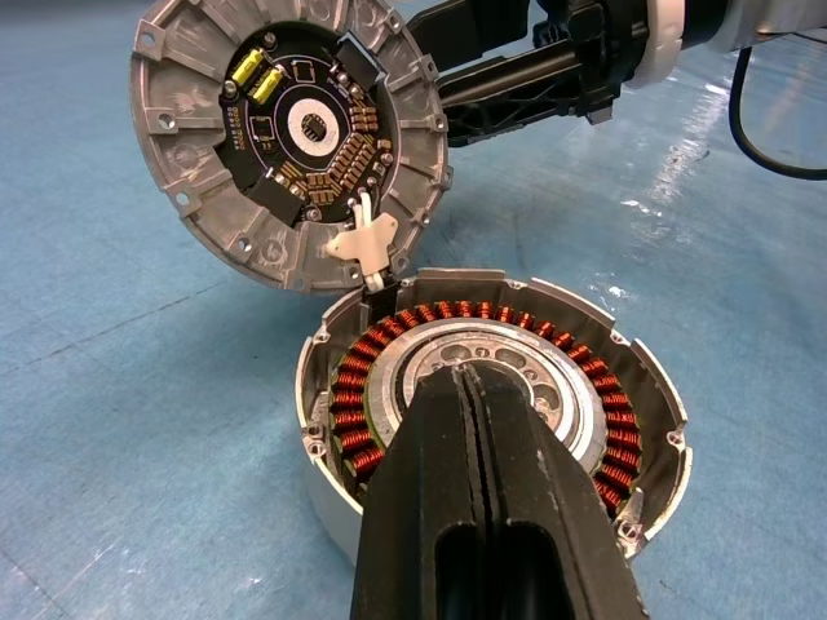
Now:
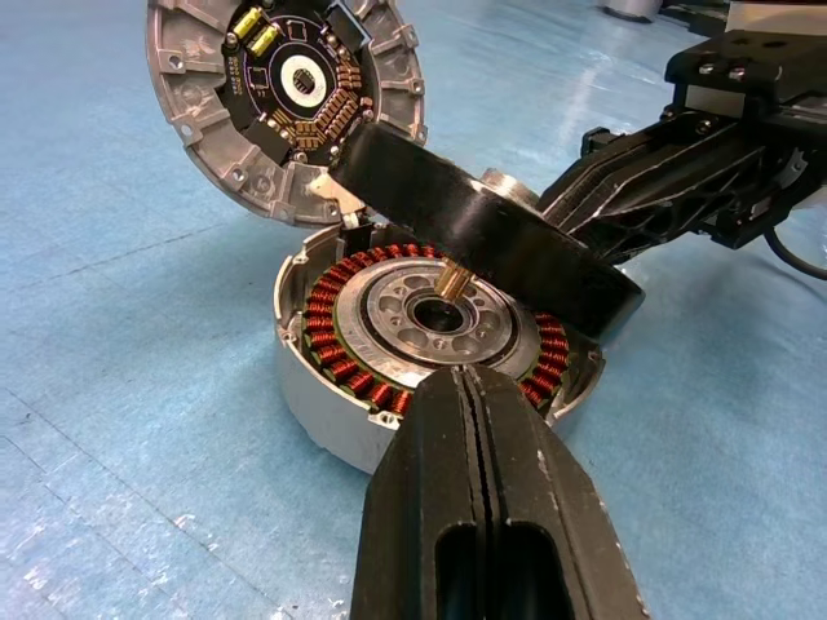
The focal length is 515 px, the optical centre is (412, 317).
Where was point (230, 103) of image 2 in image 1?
[231, 161]
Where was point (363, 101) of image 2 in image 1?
[381, 144]
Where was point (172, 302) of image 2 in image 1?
[166, 387]
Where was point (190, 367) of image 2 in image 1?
[186, 474]
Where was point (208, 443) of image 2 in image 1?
[206, 580]
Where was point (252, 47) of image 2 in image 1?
[254, 94]
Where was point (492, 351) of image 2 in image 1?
hidden
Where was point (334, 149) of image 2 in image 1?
[350, 201]
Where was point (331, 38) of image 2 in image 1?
[342, 76]
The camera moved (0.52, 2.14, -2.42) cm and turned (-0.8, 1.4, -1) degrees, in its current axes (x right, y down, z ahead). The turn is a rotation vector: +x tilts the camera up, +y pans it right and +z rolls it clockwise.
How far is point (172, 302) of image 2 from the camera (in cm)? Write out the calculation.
Match in image 1: (166, 387)
Lens distortion: small
Without the rotation = (166, 387) rotated by (0.8, -1.4, 1) degrees = (150, 376)
Disparity in y = 376 - 302 = 74 px
Pixels from centre = 376 - 317 = 59 px
Depth = (focal length · move down - pixels from centre · move ahead) / disparity = (515 · 2.14 - 59 · (-2.42)) / 74 = (1102.1 - (-142.78)) / 74 = 1244.88 / 74 = 16.8 cm
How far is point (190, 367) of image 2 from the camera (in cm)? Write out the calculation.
Match in image 1: (186, 474)
Lens distortion: small
Without the rotation = (186, 474) rotated by (0.8, -1.4, 1) degrees = (169, 464)
Disparity in y = 464 - 367 = 97 px
Pixels from centre = 464 - 317 = 147 px
Depth = (focal length · move down - pixels from centre · move ahead) / disparity = (515 · 2.14 - 147 · (-2.42)) / 97 = (1102.1 - (-355.74)) / 97 = 1457.84 / 97 = 15.0 cm
